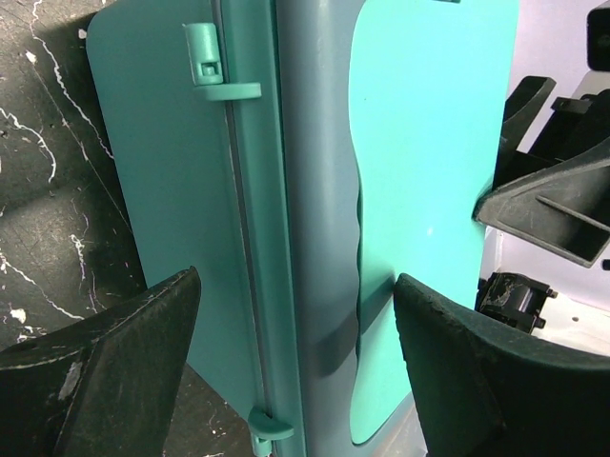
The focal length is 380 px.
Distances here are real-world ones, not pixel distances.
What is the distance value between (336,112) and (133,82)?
0.318 ft

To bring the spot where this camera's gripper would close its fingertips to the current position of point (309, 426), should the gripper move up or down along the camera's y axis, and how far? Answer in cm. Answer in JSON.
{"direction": "down", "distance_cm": 5.2}

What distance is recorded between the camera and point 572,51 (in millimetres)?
541

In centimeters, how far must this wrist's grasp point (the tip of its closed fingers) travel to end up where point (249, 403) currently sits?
5.7

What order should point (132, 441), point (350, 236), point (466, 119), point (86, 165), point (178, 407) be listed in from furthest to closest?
point (178, 407)
point (86, 165)
point (466, 119)
point (350, 236)
point (132, 441)

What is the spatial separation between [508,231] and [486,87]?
0.08 metres

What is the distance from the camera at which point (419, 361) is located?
0.369 feet

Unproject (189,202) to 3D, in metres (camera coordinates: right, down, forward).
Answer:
(-0.041, -0.011, 0.141)

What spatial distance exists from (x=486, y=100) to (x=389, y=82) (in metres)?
0.08

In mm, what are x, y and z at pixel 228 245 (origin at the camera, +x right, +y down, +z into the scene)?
(-24, 5, 127)

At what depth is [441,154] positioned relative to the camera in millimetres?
147

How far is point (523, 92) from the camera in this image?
265mm

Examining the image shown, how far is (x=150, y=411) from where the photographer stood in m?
0.10

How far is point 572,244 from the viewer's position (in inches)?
8.24

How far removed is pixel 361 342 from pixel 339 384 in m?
0.02

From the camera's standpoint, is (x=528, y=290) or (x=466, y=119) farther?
(x=528, y=290)

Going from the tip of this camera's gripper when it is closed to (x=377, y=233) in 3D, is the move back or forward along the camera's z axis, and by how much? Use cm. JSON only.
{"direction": "back", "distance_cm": 2.3}

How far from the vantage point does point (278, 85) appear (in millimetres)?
92

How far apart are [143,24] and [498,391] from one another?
0.15m

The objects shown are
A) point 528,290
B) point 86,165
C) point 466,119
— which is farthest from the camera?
point 528,290

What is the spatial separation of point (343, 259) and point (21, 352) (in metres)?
0.08

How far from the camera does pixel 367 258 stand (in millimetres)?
125

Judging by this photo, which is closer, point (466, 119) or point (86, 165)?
point (466, 119)

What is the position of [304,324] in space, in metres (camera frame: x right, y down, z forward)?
(0.002, 0.029, 0.115)

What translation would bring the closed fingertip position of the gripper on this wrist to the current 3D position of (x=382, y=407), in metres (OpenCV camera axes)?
(0.040, 0.060, 0.017)

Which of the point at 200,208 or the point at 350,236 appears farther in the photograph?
the point at 200,208

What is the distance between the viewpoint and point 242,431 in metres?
0.34
